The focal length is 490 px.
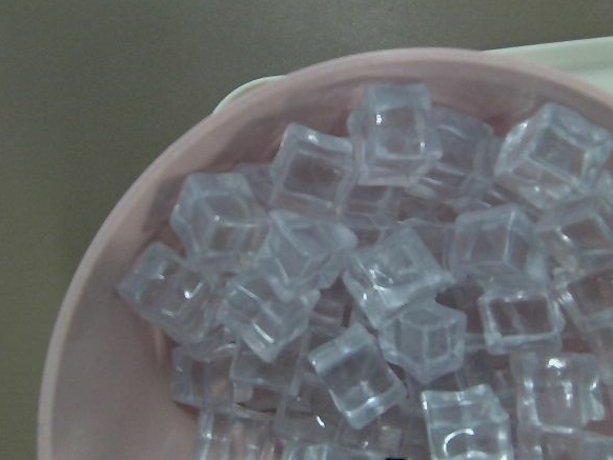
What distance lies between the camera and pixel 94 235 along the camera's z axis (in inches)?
9.06

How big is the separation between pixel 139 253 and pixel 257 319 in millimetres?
41

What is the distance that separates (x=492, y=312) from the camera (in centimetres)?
16.0

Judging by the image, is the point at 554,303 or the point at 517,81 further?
the point at 554,303

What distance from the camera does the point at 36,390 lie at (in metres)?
0.23

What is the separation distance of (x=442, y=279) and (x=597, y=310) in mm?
50

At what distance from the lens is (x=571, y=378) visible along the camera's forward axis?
15.8 centimetres

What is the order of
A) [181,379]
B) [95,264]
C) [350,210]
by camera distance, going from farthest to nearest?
[181,379]
[350,210]
[95,264]

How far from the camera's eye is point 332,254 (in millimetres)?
150

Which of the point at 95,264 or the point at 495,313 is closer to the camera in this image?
the point at 95,264

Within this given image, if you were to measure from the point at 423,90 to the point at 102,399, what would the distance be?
0.427 ft

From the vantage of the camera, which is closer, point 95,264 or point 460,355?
point 95,264

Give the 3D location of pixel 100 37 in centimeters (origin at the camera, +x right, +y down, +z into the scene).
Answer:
(-10.0, -9.3, 23.4)

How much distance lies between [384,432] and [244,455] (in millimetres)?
55

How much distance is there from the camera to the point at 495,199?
152 mm

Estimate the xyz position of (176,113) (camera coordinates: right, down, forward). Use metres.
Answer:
(-0.062, -0.056, 0.231)

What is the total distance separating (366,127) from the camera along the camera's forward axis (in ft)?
0.47

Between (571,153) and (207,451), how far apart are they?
160 millimetres

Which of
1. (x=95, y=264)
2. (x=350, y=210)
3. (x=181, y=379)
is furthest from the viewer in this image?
(x=181, y=379)

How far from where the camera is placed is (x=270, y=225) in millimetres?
145

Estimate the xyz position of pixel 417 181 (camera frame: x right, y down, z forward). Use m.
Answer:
(0.034, -0.015, 0.148)

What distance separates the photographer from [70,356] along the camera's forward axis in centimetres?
12.9

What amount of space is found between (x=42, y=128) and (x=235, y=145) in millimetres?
140
